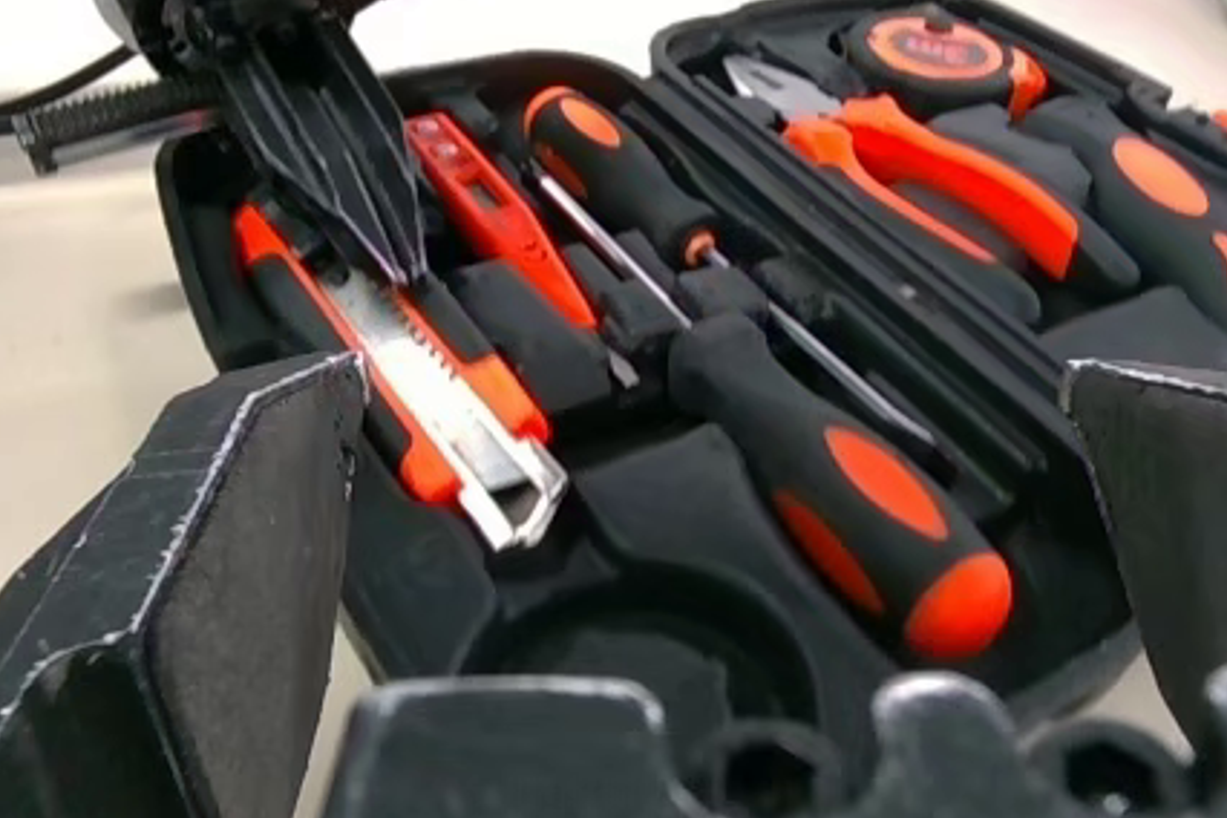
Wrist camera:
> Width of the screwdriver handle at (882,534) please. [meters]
About 0.026 m.
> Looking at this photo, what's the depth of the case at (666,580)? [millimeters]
207 mm or so.
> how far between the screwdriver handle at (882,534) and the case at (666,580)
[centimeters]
They're about 4.0 cm apart.
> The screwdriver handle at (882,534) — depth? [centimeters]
I'd say 20.5 cm.
